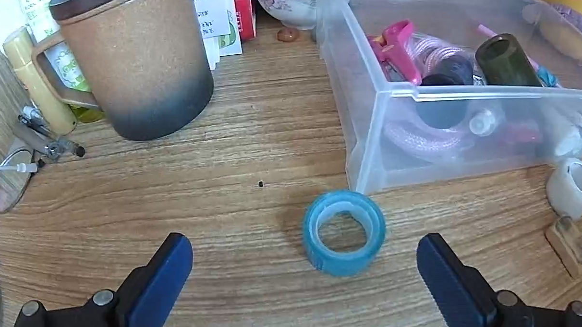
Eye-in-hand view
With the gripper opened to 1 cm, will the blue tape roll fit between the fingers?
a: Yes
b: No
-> b
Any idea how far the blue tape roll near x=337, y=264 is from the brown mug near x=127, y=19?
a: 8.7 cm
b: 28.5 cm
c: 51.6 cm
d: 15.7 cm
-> d
